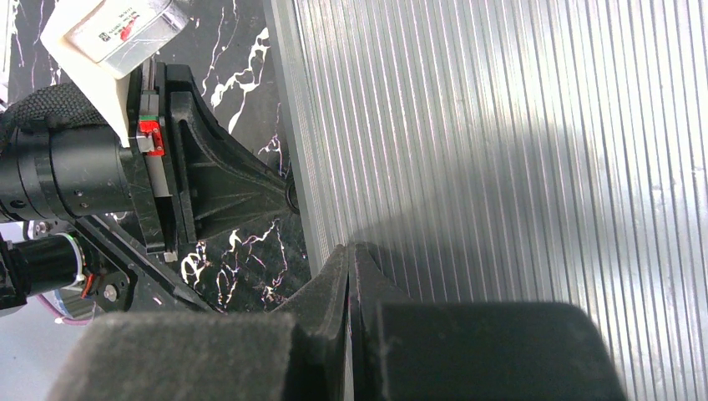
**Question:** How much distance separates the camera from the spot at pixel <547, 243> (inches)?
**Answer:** 5.0 in

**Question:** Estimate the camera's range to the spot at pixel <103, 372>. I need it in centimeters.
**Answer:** 3.1 cm

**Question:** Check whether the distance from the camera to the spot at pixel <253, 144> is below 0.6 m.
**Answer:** Yes

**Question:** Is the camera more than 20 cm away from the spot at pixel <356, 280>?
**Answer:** No

